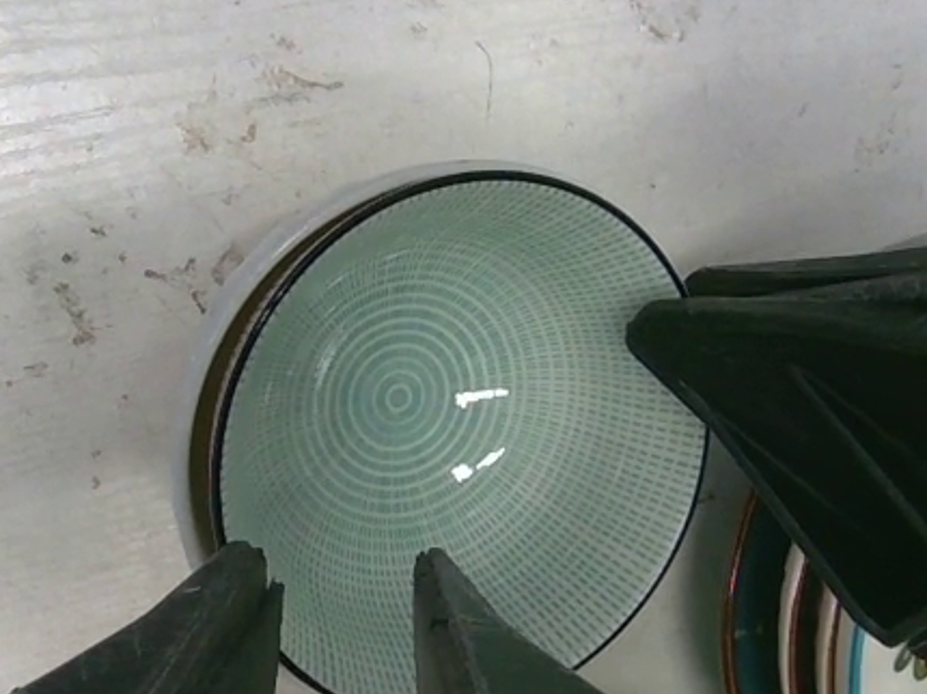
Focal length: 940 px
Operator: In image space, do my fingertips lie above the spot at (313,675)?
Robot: yes
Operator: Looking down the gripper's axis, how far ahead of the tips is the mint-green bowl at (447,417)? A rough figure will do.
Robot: 5 cm
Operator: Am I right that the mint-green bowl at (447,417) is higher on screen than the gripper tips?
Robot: yes
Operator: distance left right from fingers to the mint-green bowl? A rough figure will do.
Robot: 2 cm to the right
